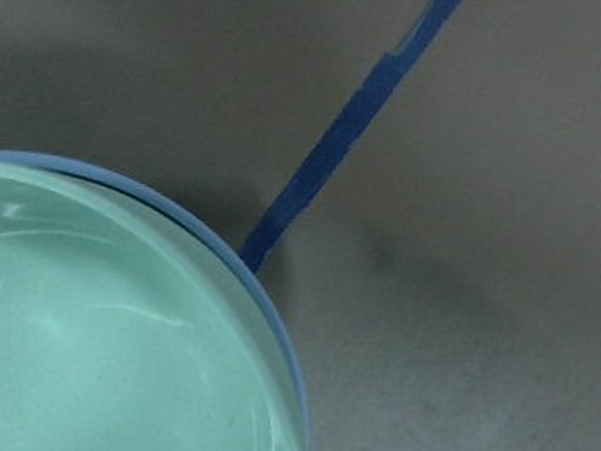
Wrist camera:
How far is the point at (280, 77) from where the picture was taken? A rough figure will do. Approximately 26 cm.
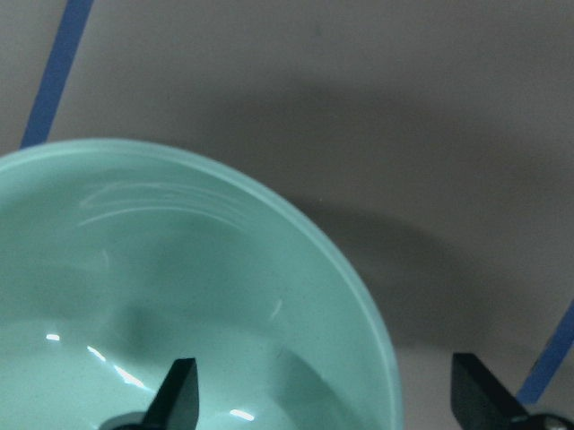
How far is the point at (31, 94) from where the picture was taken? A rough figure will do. Approximately 17 cm.
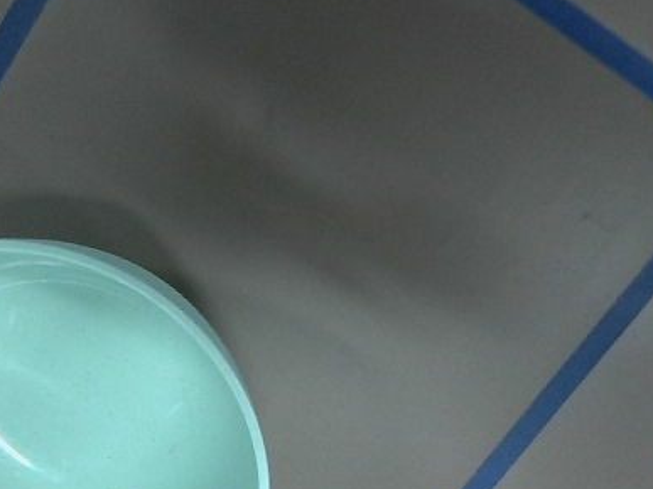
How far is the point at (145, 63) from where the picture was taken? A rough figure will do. Approximately 27 cm.
